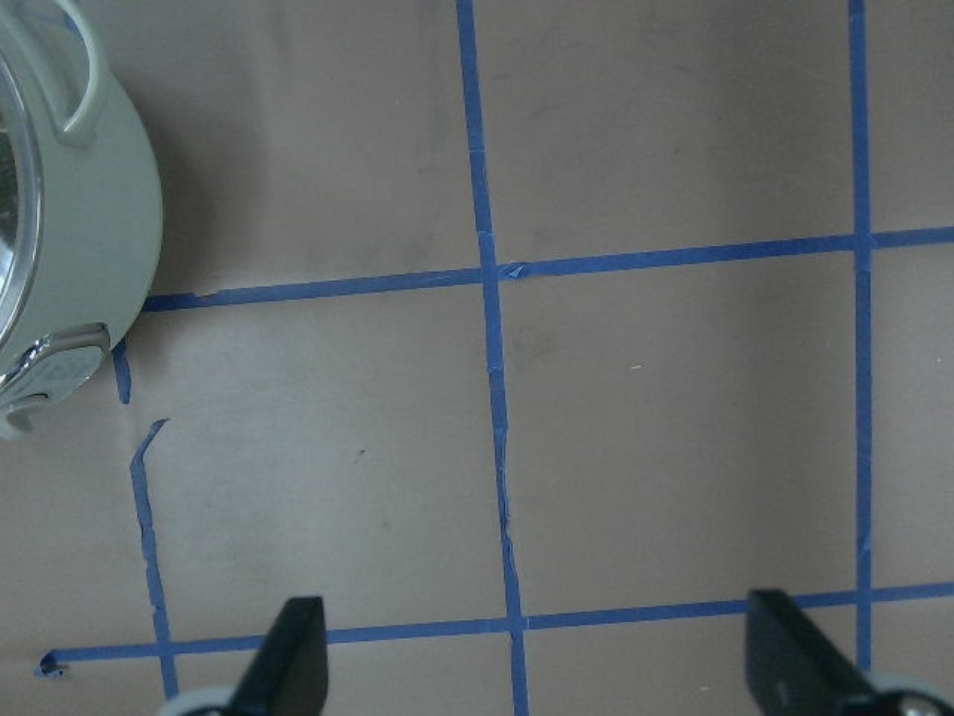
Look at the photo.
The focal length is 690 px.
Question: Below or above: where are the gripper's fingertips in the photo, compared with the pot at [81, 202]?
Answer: In the photo, the gripper's fingertips are below the pot at [81, 202].

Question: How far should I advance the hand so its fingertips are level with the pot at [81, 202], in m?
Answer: Looks like 0.187 meters.

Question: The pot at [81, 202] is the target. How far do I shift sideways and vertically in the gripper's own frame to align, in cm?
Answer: Shift 20.8 centimeters left and 11.6 centimeters up.

